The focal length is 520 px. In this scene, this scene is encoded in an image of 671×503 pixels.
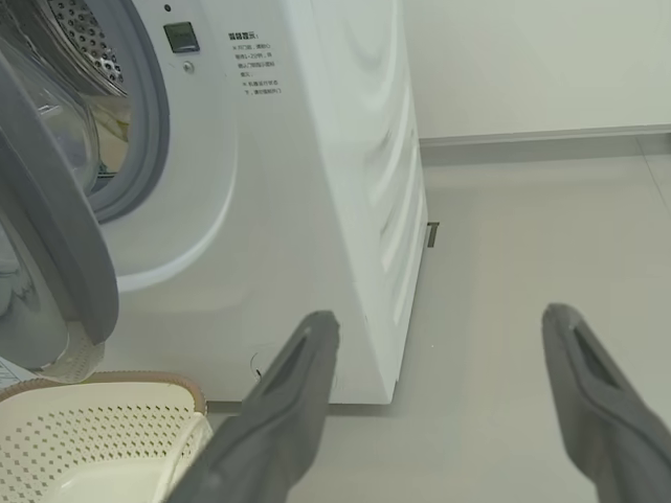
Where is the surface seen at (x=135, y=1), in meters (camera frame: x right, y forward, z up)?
(-0.147, 0.424, 0.188)

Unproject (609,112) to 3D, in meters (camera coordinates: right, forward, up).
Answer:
(0.548, 0.970, 0.283)

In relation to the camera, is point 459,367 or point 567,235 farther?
point 567,235

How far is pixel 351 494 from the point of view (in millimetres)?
599

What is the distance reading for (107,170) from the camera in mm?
671

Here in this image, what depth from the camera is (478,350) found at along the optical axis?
71.3 centimetres

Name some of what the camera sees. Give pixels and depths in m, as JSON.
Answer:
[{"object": "basket", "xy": [36, 413], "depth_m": 0.682}, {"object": "washing machine", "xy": [316, 142], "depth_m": 0.437}]

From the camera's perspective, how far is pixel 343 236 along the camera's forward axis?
0.49m

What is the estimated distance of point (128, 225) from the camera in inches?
22.86

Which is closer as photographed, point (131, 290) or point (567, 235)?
point (131, 290)

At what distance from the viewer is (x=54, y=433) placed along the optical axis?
27.47 inches

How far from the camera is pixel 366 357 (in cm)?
59.7

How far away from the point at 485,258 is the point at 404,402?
0.31 metres

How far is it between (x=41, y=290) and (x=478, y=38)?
848mm

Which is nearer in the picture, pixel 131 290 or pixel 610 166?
pixel 131 290

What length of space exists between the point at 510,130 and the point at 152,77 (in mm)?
780

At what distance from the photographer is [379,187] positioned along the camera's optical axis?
0.60m

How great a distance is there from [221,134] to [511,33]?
69.1cm
